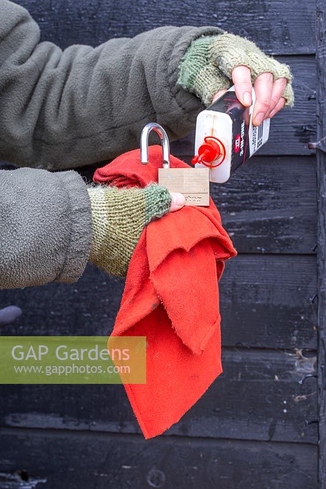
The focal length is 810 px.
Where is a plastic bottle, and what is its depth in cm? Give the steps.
Position in the image: (227, 136)
Endpoints: (210, 180), (253, 90)
Size in pixels = sqrt((253 - 210)^2 + (180 - 90)^2) = 100 px
Real size ≈ 9.4 cm
Depth = focal length * real size / size in pixels = 810 * 9.4 / 100 = 76.1 cm
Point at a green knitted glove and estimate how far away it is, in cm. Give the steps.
Position in the image: (221, 64)
Endpoints: (180, 64), (289, 69)
Size in pixels = sqrt((289 - 180)^2 + (69 - 64)^2) = 109 px
Real size ≈ 11.3 cm
Depth = focal length * real size / size in pixels = 810 * 11.3 / 109 = 84.0 cm
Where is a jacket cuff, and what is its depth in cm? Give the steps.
Position in the image: (76, 227)
Endpoints: (74, 280), (76, 173)
Size in pixels = sqrt((76 - 74)^2 + (280 - 173)^2) = 107 px
Real size ≈ 9.6 cm
Depth = focal length * real size / size in pixels = 810 * 9.6 / 107 = 72.7 cm
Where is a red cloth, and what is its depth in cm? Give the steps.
Position in the image: (172, 299)
Endpoints: (159, 148), (177, 419)
Size in pixels = sqrt((177 - 159)^2 + (419 - 148)^2) = 272 px
Real size ≈ 24.8 cm
Depth = focal length * real size / size in pixels = 810 * 24.8 / 272 = 73.9 cm
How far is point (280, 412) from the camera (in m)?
1.051
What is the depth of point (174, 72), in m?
0.865
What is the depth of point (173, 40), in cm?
87.8
